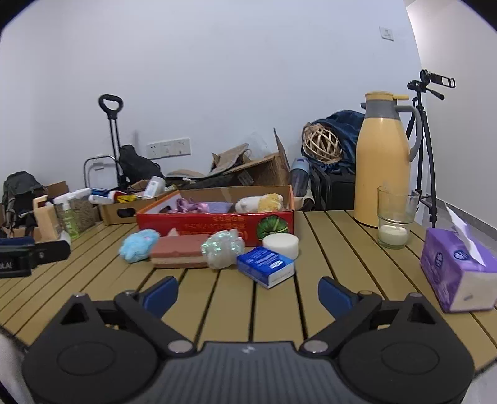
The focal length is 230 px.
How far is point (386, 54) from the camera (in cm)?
85.4
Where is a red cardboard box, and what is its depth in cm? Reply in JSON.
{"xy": [149, 218], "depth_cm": 44.8}
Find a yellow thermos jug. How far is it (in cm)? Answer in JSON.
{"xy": [384, 156], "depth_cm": 41.2}
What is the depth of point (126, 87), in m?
1.01
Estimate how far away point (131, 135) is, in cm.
111.9
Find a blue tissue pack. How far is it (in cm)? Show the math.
Location: (264, 265)
Opposite edges: (245, 253), (287, 278)
Size in the image = sqrt((287 - 245)^2 + (278 - 253)^2) = 49 px
Real size: about 7.4 cm
Distance = focal length * real size / size in the image = 230 * 7.4 / 49 = 34.7 cm
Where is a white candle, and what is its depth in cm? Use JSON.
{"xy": [390, 235], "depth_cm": 37.1}
